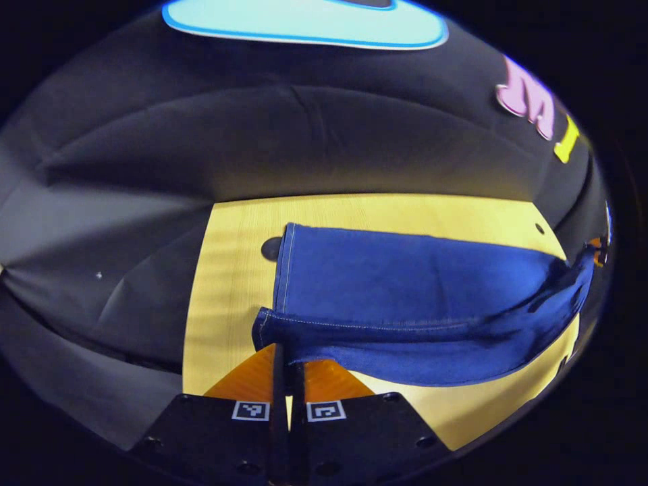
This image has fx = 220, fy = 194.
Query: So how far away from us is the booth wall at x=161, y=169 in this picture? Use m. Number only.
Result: 0.230
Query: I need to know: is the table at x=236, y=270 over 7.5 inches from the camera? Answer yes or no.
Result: Yes.
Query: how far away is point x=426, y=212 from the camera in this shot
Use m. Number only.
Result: 0.477
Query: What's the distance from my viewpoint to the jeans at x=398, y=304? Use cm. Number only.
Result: 31.9
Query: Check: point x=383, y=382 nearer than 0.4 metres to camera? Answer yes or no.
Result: Yes.
